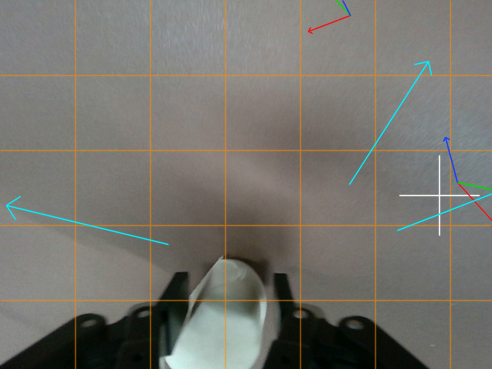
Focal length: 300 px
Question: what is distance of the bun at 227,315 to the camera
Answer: 134 mm.

